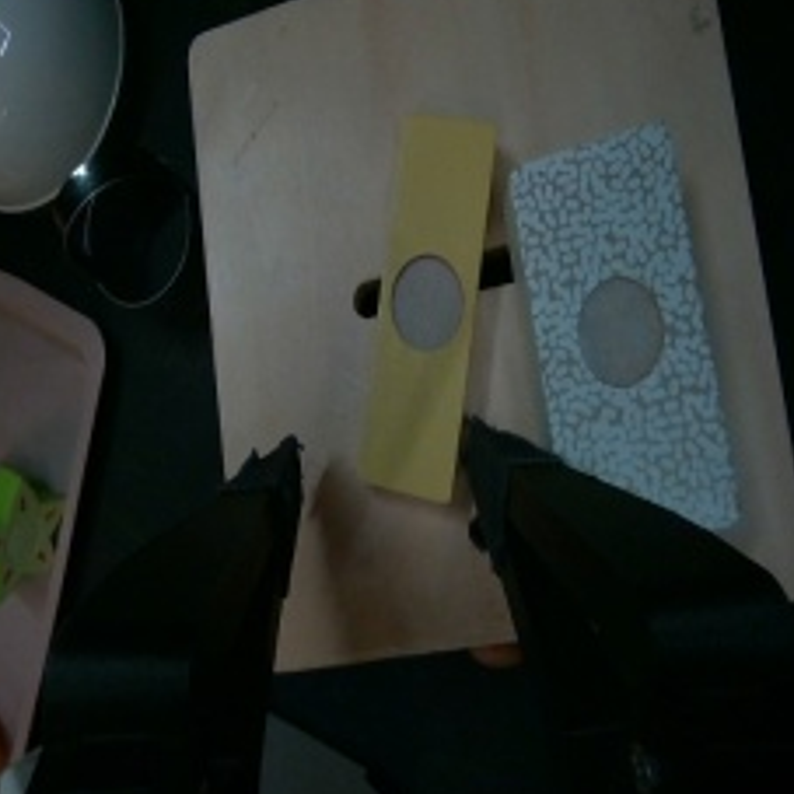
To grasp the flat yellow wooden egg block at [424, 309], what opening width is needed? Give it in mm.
24 millimetres
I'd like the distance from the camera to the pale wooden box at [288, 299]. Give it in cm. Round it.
16 centimetres
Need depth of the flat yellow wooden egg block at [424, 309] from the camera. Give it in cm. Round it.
14 centimetres
